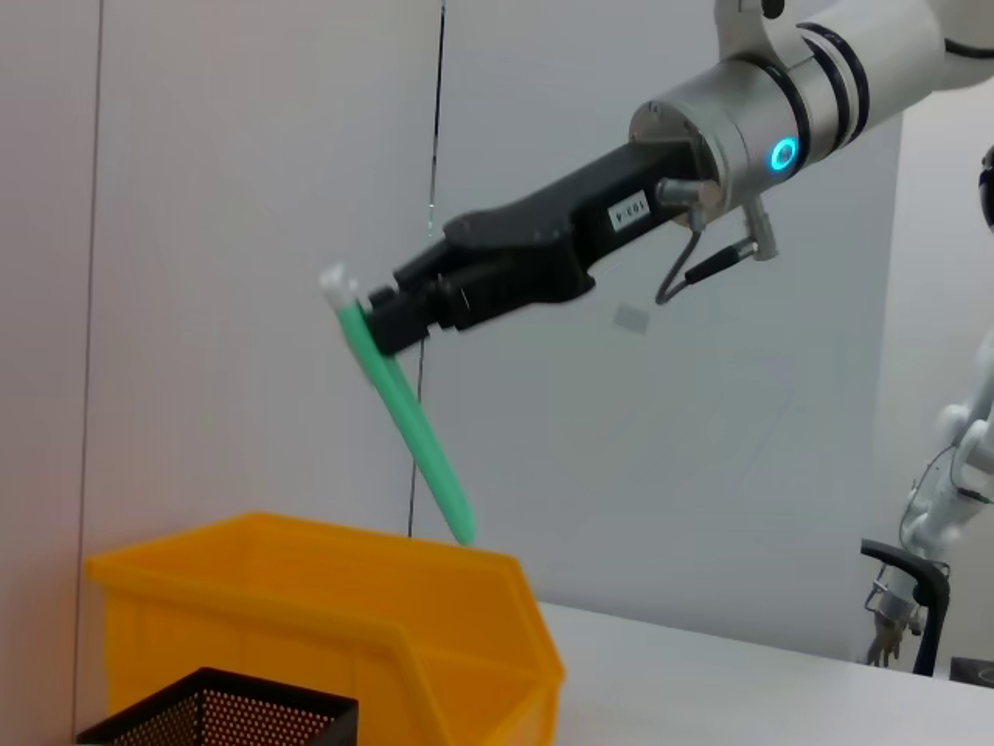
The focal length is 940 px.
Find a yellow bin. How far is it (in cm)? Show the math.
Location: (468, 633)
Edges: (106, 601), (560, 663)
Size in pixels = √((560 − 106)² + (663 − 601)²) = 458 px
Actual size ≈ 24.0 cm
Depth = focal length × actual size / size in pixels = 940 × 24.0 / 458 = 49.3 cm
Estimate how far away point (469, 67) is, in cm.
87.5
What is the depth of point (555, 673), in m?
0.52
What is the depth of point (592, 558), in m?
0.85
